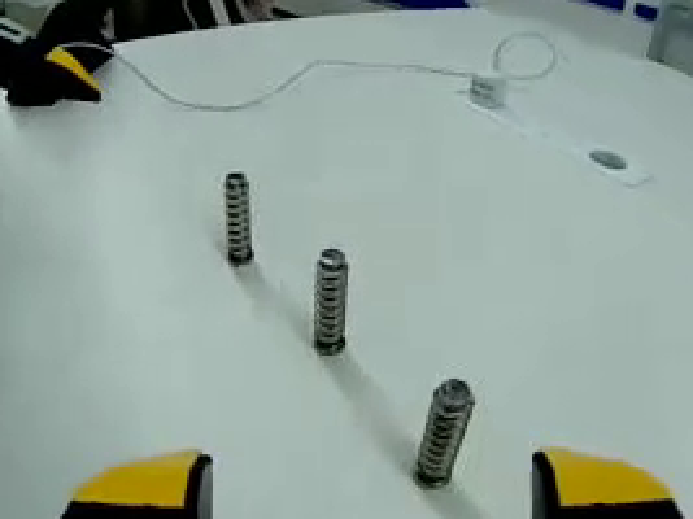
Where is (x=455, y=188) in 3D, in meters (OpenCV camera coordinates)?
(0.088, -0.057, 0.433)

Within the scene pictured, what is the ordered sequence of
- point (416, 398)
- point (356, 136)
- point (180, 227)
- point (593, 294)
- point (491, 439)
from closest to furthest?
point (491, 439) → point (416, 398) → point (593, 294) → point (180, 227) → point (356, 136)

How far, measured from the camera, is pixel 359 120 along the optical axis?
1.773 feet

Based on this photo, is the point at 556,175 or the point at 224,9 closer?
the point at 556,175

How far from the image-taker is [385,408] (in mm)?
252

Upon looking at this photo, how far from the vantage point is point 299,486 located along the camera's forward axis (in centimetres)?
21.7

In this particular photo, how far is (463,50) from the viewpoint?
81.2cm

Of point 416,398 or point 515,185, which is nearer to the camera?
point 416,398

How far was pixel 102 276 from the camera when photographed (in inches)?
12.62

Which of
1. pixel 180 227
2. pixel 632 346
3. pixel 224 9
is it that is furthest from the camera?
pixel 224 9

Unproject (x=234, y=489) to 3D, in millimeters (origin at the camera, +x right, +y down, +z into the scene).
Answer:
(-47, 97, 213)

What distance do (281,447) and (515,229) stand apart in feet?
0.788

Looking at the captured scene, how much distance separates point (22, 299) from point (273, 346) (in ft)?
0.532

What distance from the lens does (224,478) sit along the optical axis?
0.710 feet

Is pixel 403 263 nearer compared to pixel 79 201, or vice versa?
pixel 403 263

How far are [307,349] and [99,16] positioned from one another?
634mm

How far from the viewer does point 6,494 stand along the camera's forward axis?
0.191m

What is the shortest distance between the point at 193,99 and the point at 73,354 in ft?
1.270

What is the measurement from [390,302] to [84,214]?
23.6cm

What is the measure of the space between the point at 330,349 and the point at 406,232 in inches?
5.00

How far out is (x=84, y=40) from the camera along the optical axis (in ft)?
2.146

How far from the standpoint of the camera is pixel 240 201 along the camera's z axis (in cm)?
31.4

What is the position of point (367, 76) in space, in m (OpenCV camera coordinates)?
(0.025, -0.232, 0.668)
